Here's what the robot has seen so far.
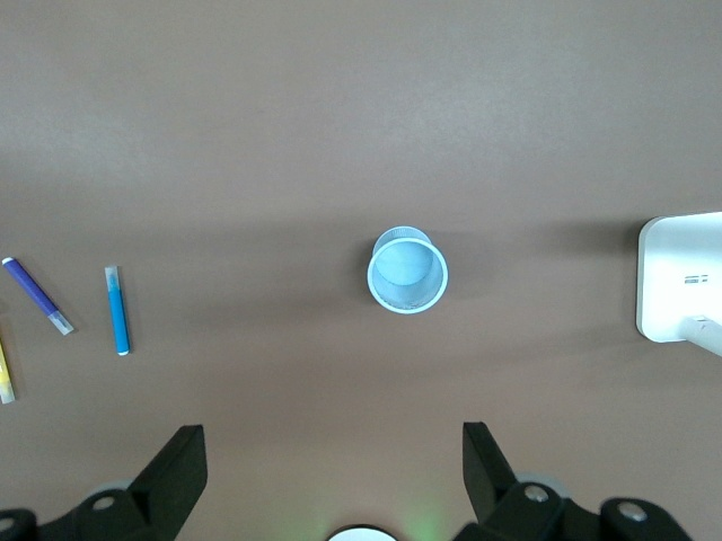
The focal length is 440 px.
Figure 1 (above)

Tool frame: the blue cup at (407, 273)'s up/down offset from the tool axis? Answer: 1.0 cm up in the wrist view.
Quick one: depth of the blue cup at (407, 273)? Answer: It's roughly 57.7 cm from the lens.
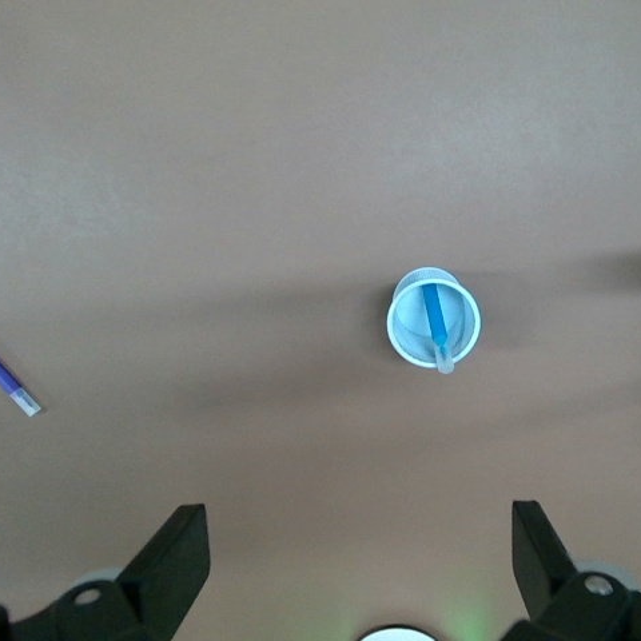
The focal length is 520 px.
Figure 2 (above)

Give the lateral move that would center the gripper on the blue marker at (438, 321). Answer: That's 6.2 cm right.
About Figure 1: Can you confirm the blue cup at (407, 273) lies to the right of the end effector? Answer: yes
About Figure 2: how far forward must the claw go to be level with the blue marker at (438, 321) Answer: Roughly 40.3 cm.
